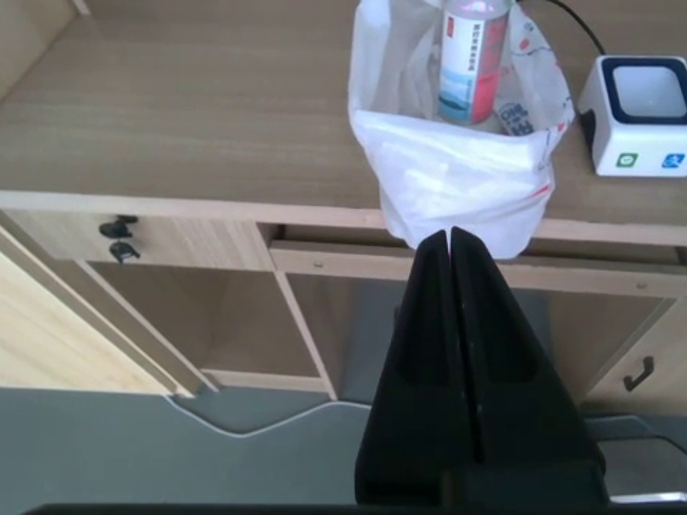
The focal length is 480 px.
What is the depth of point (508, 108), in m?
0.50
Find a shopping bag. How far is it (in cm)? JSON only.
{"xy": [444, 170], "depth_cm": 37.5}
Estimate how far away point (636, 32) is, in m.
0.64
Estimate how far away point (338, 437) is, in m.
1.04
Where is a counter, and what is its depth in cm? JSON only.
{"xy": [159, 129], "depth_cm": 52.7}
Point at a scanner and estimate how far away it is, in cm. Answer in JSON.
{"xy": [647, 116], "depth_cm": 45.0}
